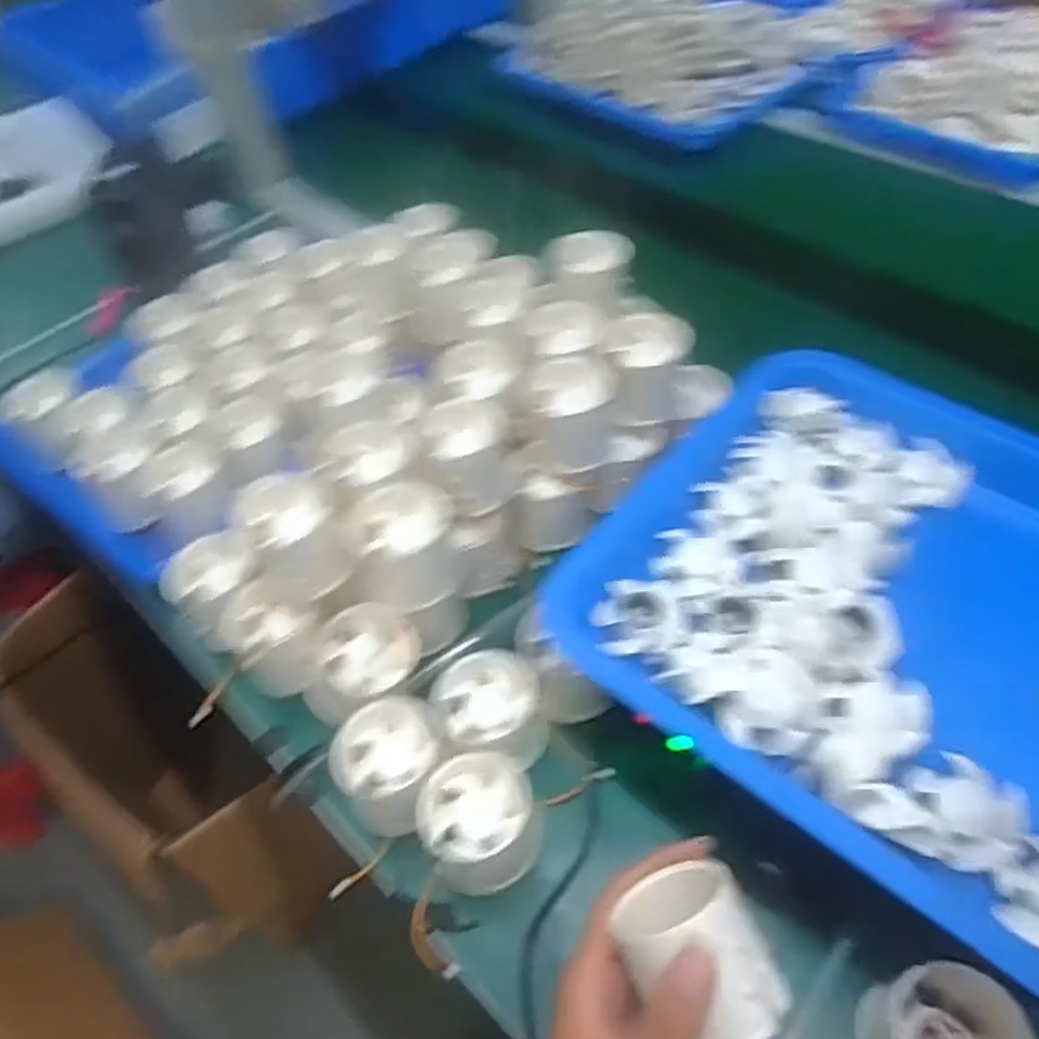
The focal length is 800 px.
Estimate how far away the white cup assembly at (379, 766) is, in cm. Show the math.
Edge pixels: (389, 695), (389, 838)
True size ~ 7.7 cm
Size in pixels = 838 - 695 = 143 px
Depth = focal length * true size / size in pixels = 800 * 7.7 / 143 = 43.1 cm
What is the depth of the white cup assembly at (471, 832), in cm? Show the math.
Edge pixels: (479, 751), (479, 896)
True size ~ 7.4 cm
Size in pixels = 896 - 751 = 145 px
Depth = focal length * true size / size in pixels = 800 * 7.4 / 145 = 40.8 cm
